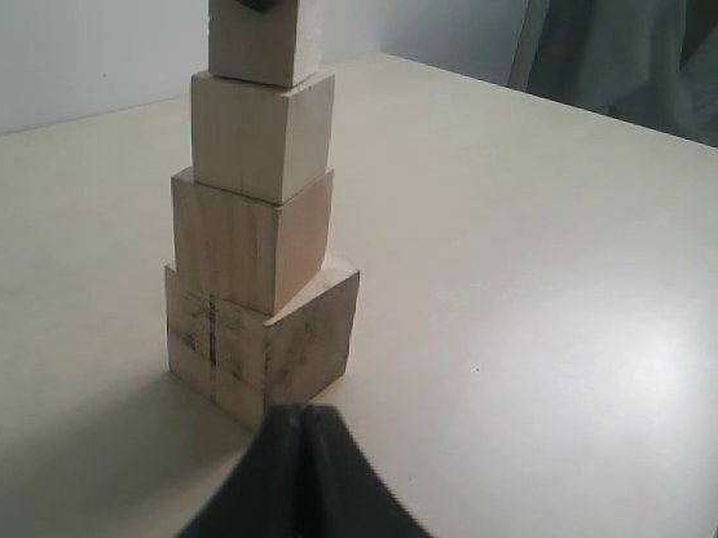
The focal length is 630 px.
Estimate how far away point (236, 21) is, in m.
0.26
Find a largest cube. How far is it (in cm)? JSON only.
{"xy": [247, 361], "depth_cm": 34.0}
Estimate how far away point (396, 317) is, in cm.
46.3
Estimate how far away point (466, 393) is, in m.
0.40
